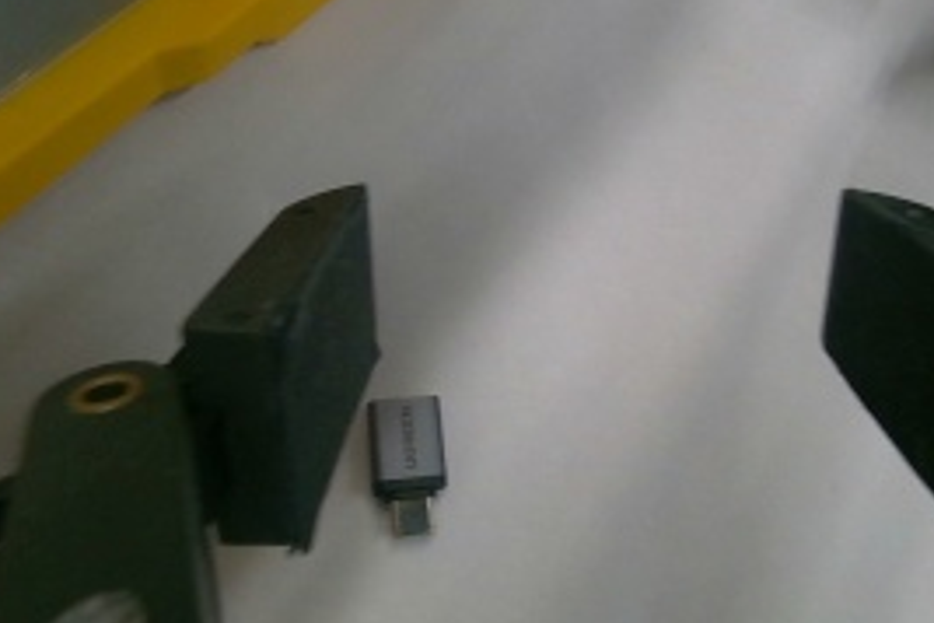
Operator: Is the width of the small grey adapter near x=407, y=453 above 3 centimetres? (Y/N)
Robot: N
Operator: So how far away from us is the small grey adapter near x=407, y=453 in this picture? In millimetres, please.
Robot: 150
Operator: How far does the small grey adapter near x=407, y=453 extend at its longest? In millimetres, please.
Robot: 26
